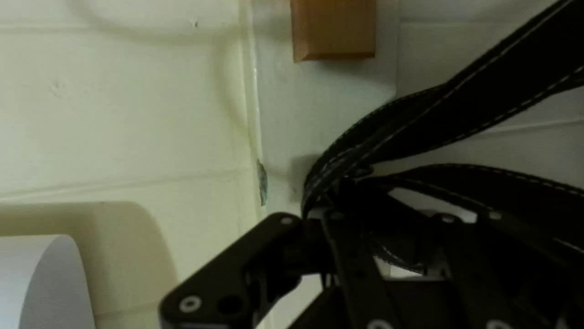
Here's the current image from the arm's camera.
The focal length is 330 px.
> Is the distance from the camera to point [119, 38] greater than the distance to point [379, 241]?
yes
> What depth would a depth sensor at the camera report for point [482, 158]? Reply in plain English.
About 27.2 cm.
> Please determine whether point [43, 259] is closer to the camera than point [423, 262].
no
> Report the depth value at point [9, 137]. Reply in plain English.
The camera is 16.8 cm from point [9, 137].
